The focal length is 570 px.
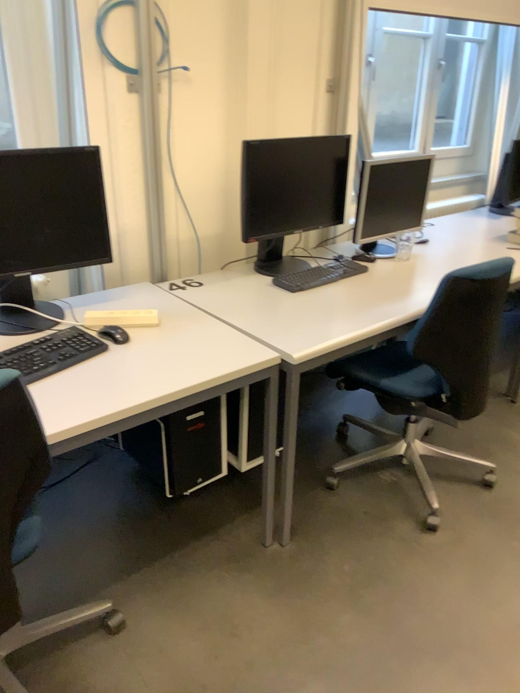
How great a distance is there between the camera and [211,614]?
5.60 ft

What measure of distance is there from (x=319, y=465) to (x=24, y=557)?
1170 millimetres

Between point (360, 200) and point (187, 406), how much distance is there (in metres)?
1.37

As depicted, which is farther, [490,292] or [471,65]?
[471,65]

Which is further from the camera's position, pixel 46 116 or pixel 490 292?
pixel 46 116

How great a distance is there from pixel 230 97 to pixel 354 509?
1671 millimetres

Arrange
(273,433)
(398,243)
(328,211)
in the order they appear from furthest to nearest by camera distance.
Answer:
(398,243) > (328,211) > (273,433)

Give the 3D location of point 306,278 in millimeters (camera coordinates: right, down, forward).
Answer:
(186, -237, 2264)

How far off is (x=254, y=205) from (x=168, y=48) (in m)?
0.63

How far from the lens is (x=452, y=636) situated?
5.44ft

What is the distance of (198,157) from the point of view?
2285 mm

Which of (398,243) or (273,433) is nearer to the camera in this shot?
(273,433)

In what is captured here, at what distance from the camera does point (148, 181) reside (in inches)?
84.1

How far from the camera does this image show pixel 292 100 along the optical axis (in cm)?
247

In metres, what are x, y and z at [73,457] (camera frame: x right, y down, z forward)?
(-0.76, 0.49, 2.35)

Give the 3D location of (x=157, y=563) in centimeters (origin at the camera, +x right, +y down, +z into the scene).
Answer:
(-33, 74, 188)

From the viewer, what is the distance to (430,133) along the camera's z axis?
395 centimetres

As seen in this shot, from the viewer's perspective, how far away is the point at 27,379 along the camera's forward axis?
147 cm

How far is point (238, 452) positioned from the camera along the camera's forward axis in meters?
2.07

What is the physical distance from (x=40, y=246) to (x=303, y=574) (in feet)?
4.33

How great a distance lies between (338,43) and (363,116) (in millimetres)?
363

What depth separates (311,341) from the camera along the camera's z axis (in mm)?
1771

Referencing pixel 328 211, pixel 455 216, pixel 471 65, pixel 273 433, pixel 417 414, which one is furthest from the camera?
pixel 471 65
